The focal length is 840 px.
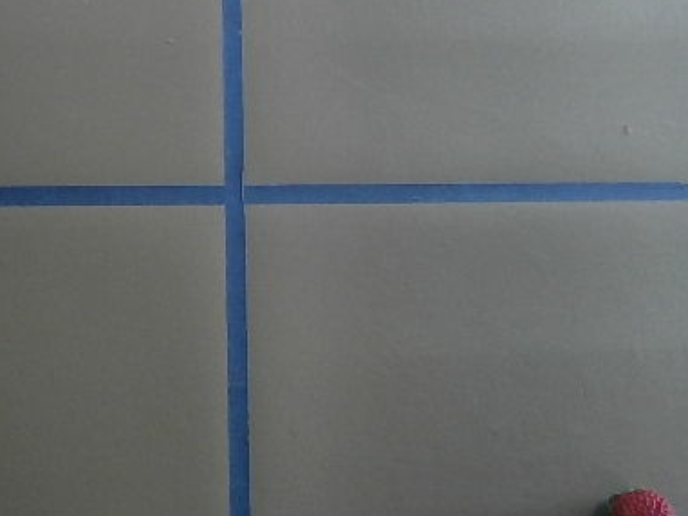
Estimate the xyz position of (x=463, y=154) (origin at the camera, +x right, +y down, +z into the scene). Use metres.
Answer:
(0.061, -0.053, 0.436)

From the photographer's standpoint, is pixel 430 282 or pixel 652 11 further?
pixel 652 11

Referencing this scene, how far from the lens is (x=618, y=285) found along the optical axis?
0.443 metres

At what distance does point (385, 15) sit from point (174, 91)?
0.116 m

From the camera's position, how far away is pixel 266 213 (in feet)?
1.367

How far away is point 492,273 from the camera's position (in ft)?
1.421

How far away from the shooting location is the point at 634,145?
0.452 meters

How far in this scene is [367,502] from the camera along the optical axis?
0.412m

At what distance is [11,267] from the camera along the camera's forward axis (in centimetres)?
39.4

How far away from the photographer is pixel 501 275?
0.434 meters

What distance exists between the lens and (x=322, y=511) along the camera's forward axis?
0.408m

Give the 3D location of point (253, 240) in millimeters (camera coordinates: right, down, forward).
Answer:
(-45, -9, 414)

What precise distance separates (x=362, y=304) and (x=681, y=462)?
0.180 metres

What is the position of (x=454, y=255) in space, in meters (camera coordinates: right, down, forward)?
(0.055, -0.001, 0.431)

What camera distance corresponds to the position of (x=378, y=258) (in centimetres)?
42.4

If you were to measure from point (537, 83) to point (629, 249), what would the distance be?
0.321 feet

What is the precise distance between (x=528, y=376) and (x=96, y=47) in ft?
0.891

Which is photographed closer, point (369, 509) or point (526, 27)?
point (369, 509)

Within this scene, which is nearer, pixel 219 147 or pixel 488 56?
pixel 219 147

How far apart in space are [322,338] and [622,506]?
16.2 centimetres

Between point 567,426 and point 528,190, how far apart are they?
12.0 cm
